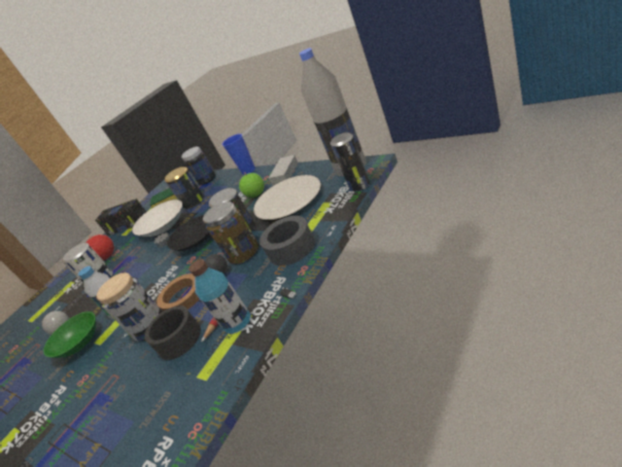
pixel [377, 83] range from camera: 236.7cm
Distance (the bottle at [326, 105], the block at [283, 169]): 27.2cm
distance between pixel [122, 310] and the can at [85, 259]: 35.3cm
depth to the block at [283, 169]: 124.4cm
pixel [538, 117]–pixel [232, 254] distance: 188.8cm
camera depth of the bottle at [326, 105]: 102.6cm
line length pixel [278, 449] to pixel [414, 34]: 186.7cm
